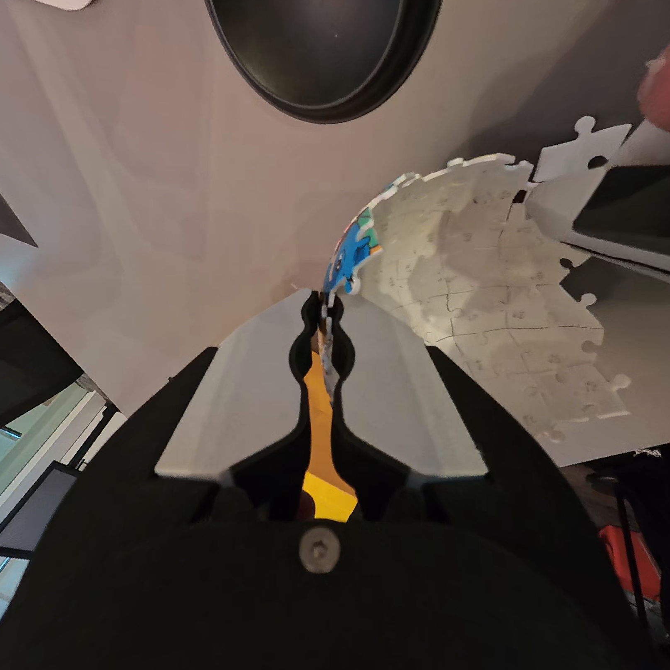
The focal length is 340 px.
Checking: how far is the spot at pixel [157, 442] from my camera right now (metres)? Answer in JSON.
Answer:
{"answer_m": 0.069}
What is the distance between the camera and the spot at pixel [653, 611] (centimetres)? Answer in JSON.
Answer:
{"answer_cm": 197.5}
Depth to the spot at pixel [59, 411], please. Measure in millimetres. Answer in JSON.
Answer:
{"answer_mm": 4263}
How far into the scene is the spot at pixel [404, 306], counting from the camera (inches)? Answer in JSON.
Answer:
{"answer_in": 7.4}
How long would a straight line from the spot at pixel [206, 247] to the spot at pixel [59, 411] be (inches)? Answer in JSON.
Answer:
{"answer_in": 213.1}
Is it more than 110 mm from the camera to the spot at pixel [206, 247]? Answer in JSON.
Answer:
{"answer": true}
